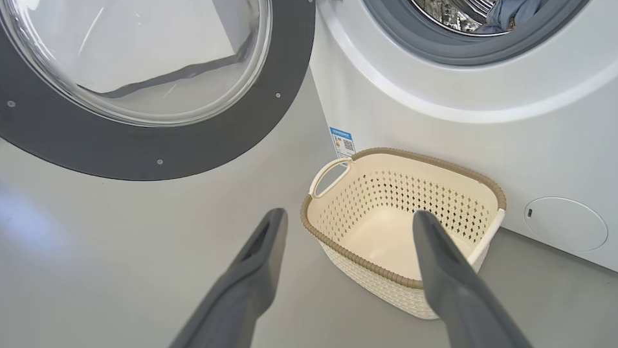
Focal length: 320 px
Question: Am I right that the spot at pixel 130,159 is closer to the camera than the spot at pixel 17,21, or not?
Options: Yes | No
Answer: No

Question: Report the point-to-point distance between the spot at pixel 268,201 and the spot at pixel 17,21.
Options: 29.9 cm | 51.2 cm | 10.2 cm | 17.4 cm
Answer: 51.2 cm

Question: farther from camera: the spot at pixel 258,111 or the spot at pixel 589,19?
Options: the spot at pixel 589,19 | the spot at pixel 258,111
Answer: the spot at pixel 258,111

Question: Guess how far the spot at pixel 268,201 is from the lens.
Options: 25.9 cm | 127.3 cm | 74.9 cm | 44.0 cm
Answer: 74.9 cm

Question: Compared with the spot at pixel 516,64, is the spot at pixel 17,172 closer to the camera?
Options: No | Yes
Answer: No

